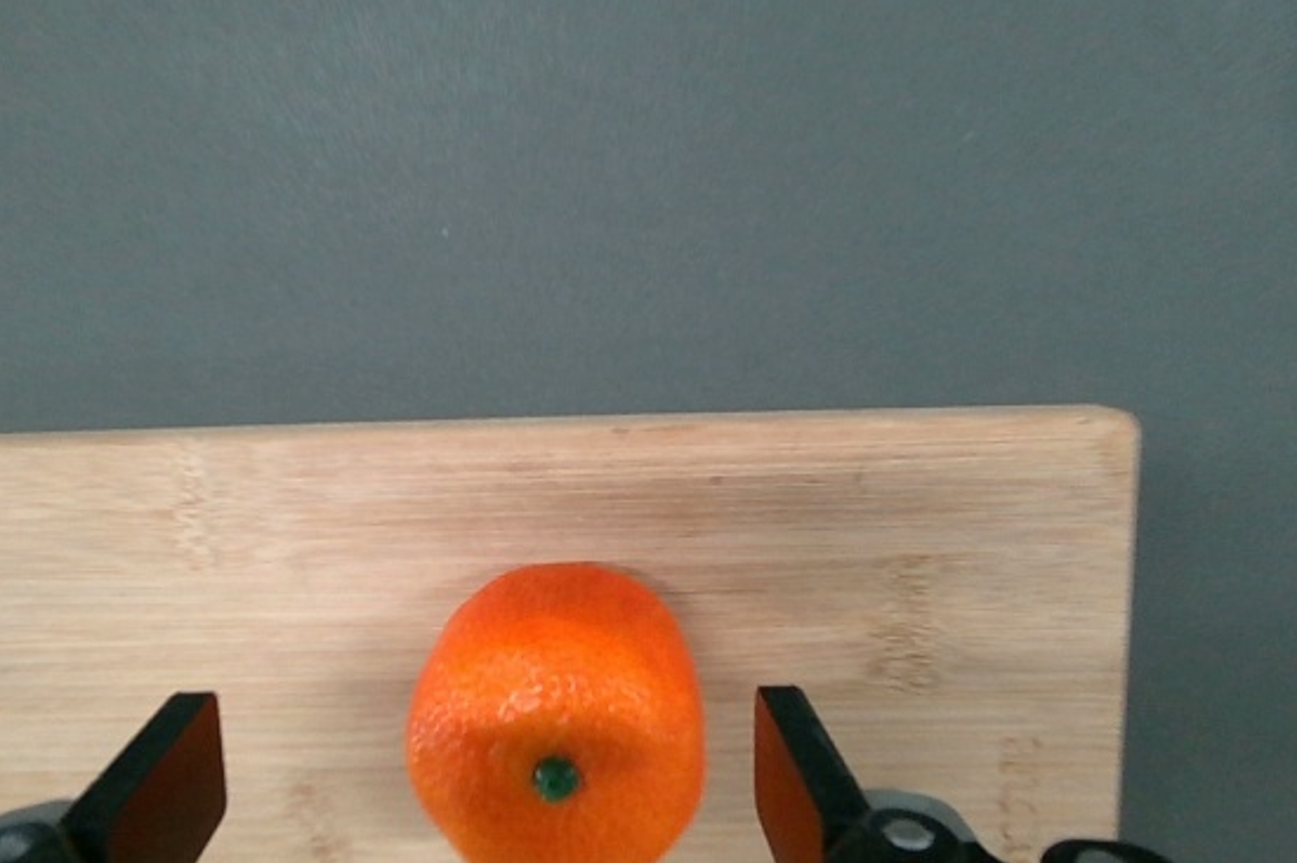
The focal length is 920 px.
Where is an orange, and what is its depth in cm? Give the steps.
Location: (555, 729)
Edge pixels: (409, 727), (703, 727)
Size in pixels = 703 − 409 = 294 px
Real size ≈ 6.3 cm
Depth = focal length × real size ÷ size in pixels = 920 × 6.3 ÷ 294 = 19.7 cm
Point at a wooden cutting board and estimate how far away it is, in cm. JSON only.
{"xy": [923, 569], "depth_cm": 23.0}
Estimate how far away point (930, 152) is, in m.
0.229
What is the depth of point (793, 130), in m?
0.229
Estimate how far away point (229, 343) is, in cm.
24.2
